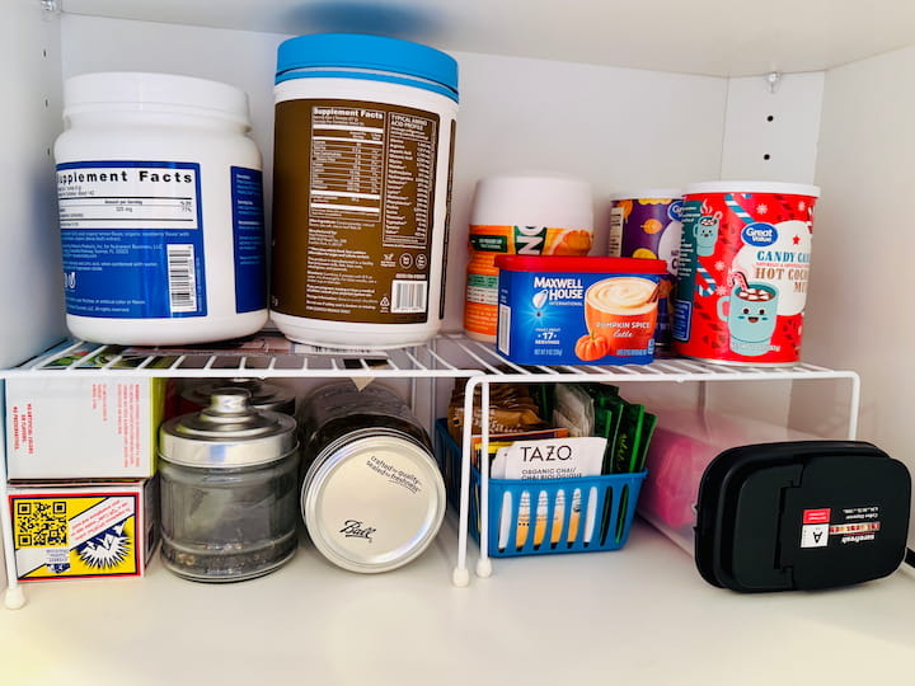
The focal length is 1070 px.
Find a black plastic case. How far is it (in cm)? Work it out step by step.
Position in the image: (802, 515)
Endpoints: (695, 530), (909, 502)
Size in pixels = sqrt((909 - 695)^2 + (530 - 502)^2) = 216 px
Actual size ≈ 14.5 cm
Distance = focal length * actual size / size in pixels = 1070 * 14.5 / 216 = 71.8 cm
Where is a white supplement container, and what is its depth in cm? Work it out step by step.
Position in the image: (360, 188)
Endpoints: (355, 346), (367, 36)
Size in pixels = sqrt((367 - 355)^2 + (346 - 36)^2) = 310 px
Actual size ≈ 20.8 cm
Distance = focal length * actual size / size in pixels = 1070 * 20.8 / 310 = 71.8 cm
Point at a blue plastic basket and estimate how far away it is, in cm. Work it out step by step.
Position in the image: (543, 501)
Endpoints: (446, 485), (629, 526)
Size in pixels = sqrt((629 - 446)^2 + (526 - 485)^2) = 188 px
Actual size ≈ 13.5 cm
Distance = focal length * actual size / size in pixels = 1070 * 13.5 / 188 = 76.8 cm
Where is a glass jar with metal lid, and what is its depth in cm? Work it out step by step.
Position in the image: (228, 489)
Endpoints: (220, 581), (235, 390)
Size in pixels = sqrt((235 - 220)^2 + (581 - 390)^2) = 192 px
Actual size ≈ 12.8 cm
Distance = focal length * actual size / size in pixels = 1070 * 12.8 / 192 = 71.3 cm
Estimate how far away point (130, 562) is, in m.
0.71
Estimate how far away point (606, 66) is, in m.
0.90
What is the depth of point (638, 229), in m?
0.85
